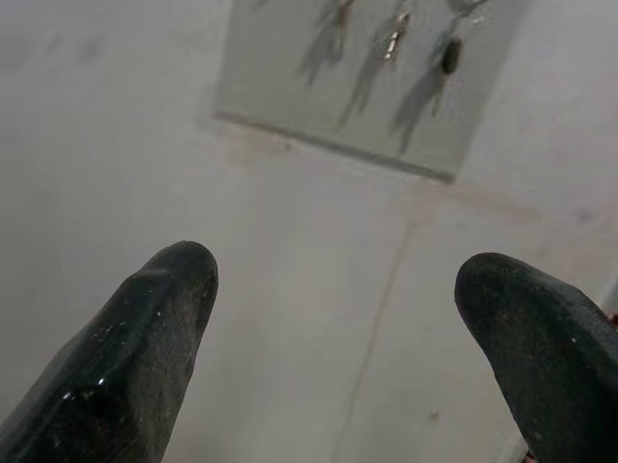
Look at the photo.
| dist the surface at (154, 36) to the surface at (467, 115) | 37 centimetres |
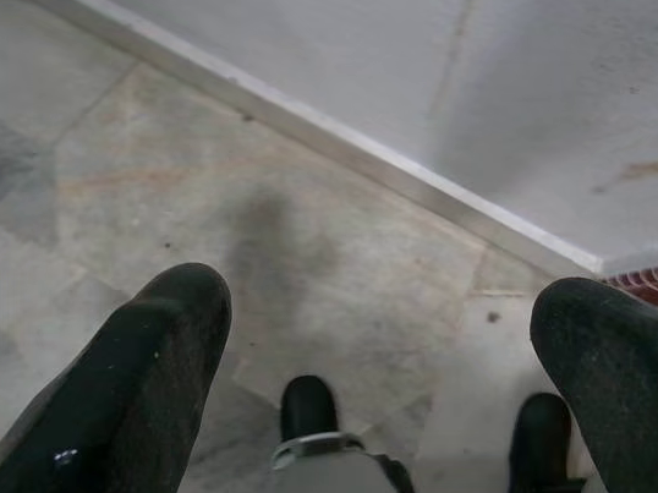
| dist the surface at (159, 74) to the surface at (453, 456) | 66 centimetres |
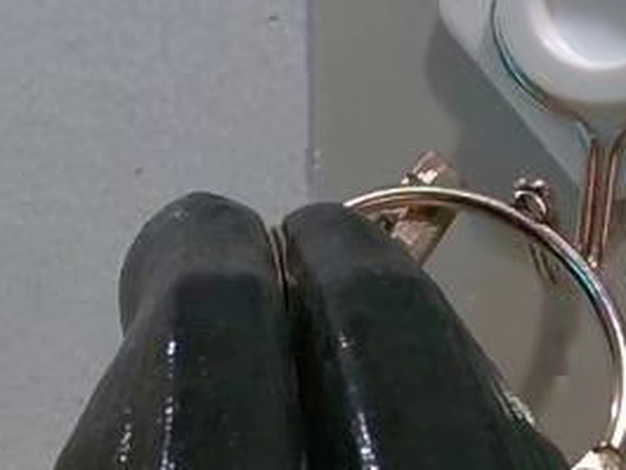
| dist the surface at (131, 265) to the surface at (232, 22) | 8 centimetres |
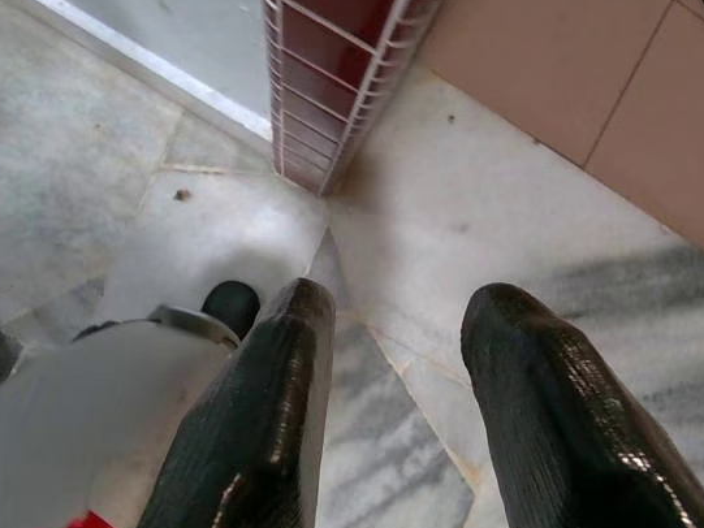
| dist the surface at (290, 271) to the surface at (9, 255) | 32 centimetres |
